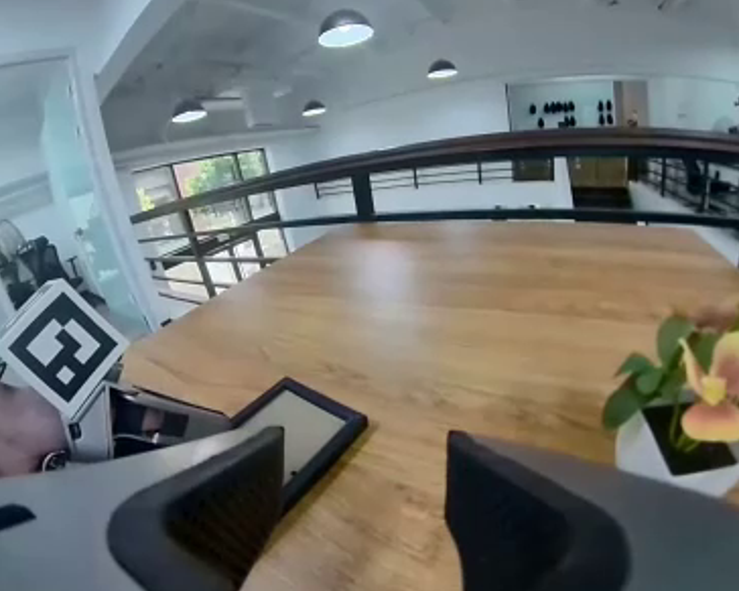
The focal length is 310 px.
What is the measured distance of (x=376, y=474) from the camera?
0.221 meters

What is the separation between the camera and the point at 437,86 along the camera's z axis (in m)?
5.048

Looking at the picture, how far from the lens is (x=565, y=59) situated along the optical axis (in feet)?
12.882

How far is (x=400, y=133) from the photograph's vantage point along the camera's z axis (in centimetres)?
572.3

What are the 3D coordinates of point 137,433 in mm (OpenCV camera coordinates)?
(-167, 102, 179)

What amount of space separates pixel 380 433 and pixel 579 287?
1.212 ft

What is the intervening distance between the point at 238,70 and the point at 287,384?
227.88 inches

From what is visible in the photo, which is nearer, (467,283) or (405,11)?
(467,283)

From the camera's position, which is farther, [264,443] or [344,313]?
[344,313]

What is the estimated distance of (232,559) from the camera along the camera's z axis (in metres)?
0.064

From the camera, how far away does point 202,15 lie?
2.641 metres

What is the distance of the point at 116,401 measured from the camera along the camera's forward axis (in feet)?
0.550

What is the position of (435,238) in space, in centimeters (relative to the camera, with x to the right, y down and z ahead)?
(15.8, -13.5, 71.4)

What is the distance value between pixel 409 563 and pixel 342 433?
117 mm

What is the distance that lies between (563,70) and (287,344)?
252.66 inches

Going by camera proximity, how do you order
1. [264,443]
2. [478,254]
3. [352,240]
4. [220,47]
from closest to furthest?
1. [264,443]
2. [478,254]
3. [352,240]
4. [220,47]

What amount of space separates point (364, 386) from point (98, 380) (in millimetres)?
234

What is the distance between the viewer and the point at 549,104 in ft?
16.133

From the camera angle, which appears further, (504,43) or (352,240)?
(504,43)

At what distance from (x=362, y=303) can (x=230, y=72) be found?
18.417 ft

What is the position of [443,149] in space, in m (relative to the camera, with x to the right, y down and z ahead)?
(0.226, -0.439, 0.856)

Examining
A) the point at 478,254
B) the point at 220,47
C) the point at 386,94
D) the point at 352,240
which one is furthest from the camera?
the point at 386,94

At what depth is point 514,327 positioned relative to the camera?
0.358 m
